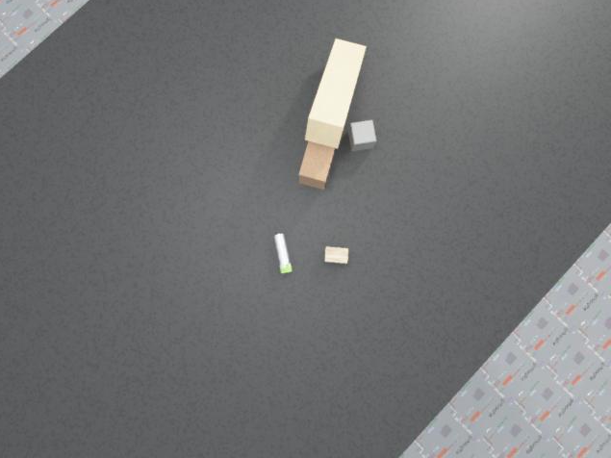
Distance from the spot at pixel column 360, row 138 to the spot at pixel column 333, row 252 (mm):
197 millimeters
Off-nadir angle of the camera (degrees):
7°
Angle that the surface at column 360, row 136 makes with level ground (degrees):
0°
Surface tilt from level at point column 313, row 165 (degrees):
0°
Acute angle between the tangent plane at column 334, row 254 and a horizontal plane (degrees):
0°
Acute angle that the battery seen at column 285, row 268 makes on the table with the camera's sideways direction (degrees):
78°
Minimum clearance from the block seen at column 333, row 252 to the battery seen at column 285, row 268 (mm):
57 millimeters
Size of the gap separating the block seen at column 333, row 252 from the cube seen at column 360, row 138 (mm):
173 millimeters
